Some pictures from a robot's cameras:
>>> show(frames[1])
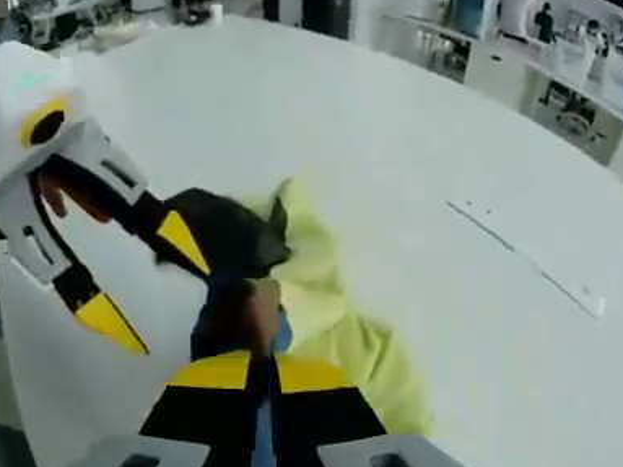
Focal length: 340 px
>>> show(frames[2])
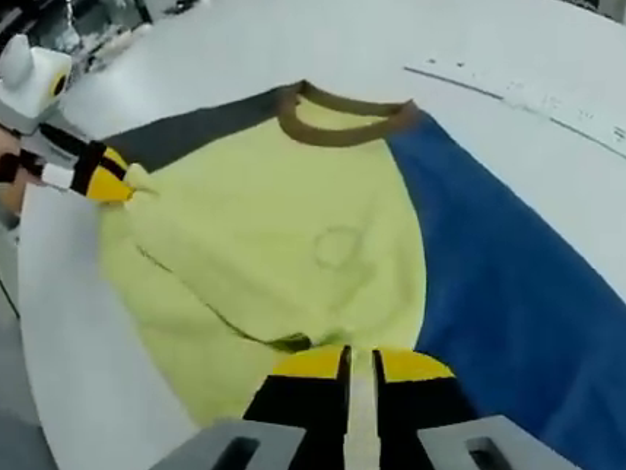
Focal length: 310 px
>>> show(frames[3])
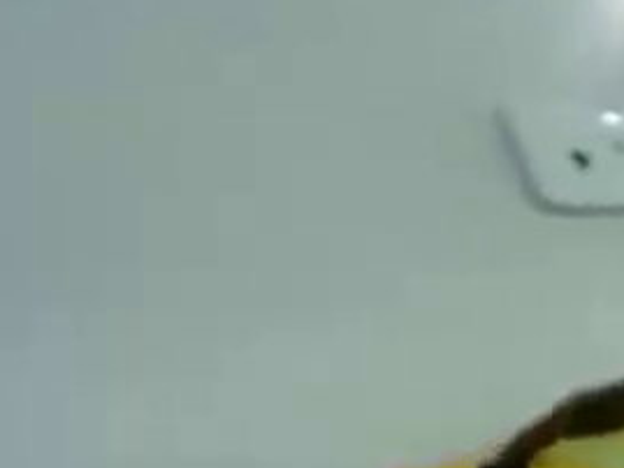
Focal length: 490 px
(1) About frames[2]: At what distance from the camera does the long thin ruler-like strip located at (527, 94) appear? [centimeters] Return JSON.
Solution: {"estimate_cm": 23.6}
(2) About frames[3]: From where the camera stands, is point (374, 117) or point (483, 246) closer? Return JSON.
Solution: {"estimate": "point (483, 246)"}
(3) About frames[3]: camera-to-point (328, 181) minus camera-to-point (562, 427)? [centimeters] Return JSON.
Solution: {"estimate_cm": 4.7}
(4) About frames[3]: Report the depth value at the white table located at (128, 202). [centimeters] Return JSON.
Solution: {"estimate_cm": 14.8}
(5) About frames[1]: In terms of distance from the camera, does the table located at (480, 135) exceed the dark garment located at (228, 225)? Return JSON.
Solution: {"estimate": true}
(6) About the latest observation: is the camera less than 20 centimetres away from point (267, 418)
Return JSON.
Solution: {"estimate": true}
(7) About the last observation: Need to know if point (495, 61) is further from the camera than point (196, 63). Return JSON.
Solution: {"estimate": true}
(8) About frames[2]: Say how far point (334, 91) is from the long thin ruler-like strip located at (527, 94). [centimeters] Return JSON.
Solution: {"estimate_cm": 20.8}
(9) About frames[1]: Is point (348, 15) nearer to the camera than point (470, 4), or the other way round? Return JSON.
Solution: {"estimate": "point (470, 4)"}
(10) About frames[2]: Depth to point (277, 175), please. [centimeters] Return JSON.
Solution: {"estimate_cm": 24.7}
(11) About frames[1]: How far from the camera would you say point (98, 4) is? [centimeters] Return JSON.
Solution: {"estimate_cm": 383.0}
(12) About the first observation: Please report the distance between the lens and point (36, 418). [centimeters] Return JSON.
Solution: {"estimate_cm": 19.4}
